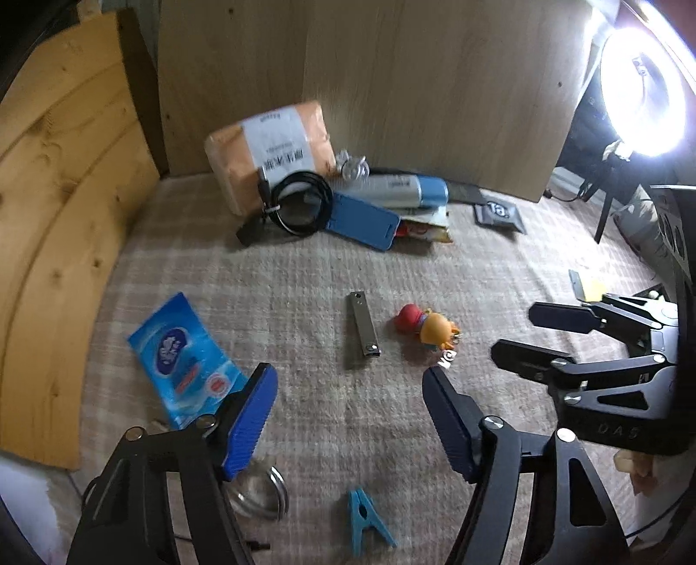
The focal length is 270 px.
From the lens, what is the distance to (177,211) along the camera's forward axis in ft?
0.908

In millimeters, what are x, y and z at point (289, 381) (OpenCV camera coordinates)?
(-44, 68, 199)

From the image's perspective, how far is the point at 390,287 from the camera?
256 mm

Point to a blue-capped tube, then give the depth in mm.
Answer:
[403, 191], 263 mm

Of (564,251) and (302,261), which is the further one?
(564,251)

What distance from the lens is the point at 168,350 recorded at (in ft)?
0.559

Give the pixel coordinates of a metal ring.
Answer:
(261, 491)

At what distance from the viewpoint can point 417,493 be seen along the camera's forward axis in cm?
16.2

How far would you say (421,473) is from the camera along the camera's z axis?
6.71 inches

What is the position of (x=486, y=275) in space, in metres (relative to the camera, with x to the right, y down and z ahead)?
(0.163, -0.022, 0.281)

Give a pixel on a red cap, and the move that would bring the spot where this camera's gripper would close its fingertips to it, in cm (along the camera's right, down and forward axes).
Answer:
[409, 318], offset (5.2, -1.5, 8.6)

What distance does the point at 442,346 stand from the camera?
0.205 meters

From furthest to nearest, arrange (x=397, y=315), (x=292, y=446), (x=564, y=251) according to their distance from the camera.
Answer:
(x=564, y=251) > (x=397, y=315) > (x=292, y=446)

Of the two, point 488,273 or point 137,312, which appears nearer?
point 137,312

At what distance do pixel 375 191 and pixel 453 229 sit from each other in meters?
0.116

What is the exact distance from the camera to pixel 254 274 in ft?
0.801

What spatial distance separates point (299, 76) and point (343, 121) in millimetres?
84

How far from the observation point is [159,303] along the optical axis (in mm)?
215

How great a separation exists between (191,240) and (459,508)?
1.211 feet

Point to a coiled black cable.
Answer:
[298, 202]

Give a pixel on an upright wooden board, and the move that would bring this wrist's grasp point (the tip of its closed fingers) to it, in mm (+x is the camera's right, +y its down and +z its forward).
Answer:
[435, 78], offset (111, -302, 106)

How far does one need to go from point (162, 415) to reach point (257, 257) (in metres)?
0.174

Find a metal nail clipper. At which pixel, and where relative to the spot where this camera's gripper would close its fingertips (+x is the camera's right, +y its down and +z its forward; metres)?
(362,329), offset (0.014, -0.006, 0.087)
